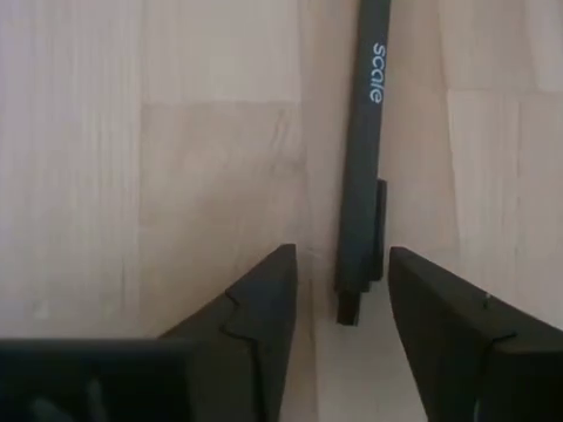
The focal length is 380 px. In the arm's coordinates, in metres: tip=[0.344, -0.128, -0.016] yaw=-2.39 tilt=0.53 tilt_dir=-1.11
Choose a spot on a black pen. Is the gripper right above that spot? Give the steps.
Black pen: pixel (360, 154)
Going straight down, the gripper lands at: (340, 274)
Gap right in the picture ≈ 0.002 m
Gap up in the picture ≈ 0.032 m
Picture right, in the arm's axes = (cos(yaw), sin(yaw)) = (cos(-2.39), sin(-2.39)) = (-0.731, -0.683)
Picture up, in the arm's axes = (-sin(yaw), cos(yaw)) = (0.683, -0.731)
Move = gap right · picture right + gap up · picture up = 0.002 · (-0.731, -0.683) + 0.032 · (0.683, -0.731) = (0.020, -0.025) m
Target = tip + move = (0.344, -0.128) + (0.020, -0.025) = (0.364, -0.153) m
Length of the move = √(0.020² + (-0.025)²) = 0.032 m
Lined up (within 0.02 m)? 0.032 ≥ 0.02, so no
